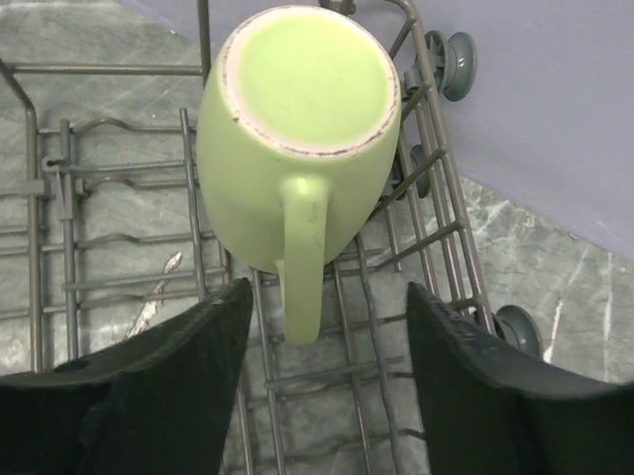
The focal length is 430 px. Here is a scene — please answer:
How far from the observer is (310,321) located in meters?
0.162

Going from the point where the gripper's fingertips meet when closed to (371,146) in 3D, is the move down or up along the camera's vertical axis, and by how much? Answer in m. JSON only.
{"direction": "up", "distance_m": 0.047}

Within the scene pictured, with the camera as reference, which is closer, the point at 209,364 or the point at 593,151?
the point at 209,364

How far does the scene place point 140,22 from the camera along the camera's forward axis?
252mm

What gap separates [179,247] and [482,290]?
0.149 metres

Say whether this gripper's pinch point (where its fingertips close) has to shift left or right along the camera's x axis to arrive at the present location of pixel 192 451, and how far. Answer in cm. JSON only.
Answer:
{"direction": "left", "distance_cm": 3.1}

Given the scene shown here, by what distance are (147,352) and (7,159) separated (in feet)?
0.617

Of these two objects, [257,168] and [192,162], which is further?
[192,162]

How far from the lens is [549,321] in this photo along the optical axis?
25.8 cm

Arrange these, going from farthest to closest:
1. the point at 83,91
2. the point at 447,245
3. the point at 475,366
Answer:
the point at 83,91, the point at 447,245, the point at 475,366

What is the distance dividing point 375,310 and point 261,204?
0.113 metres

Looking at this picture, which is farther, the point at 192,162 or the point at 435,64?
the point at 192,162

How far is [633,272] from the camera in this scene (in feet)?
0.923

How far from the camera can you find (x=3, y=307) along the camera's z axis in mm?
202

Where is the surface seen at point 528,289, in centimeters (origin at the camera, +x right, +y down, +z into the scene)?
(13.4, 3.3, 26.0)

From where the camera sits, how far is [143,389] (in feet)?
0.236

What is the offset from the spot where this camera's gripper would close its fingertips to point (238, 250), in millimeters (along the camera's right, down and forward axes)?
(-39, -12, 45)

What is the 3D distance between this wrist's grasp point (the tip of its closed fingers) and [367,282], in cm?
8.9

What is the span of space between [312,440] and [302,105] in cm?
16.3

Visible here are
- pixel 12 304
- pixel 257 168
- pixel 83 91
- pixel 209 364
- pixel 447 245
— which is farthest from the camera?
pixel 83 91

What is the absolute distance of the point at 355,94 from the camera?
0.134 m

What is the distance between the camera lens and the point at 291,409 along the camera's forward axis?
0.214 metres

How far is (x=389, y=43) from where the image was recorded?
193 millimetres

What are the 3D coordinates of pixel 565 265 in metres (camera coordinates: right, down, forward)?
(0.164, 0.019, 0.271)

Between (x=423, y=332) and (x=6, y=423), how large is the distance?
0.287 ft

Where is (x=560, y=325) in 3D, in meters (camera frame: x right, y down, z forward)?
(0.154, 0.055, 0.258)

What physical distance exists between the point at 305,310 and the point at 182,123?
134mm
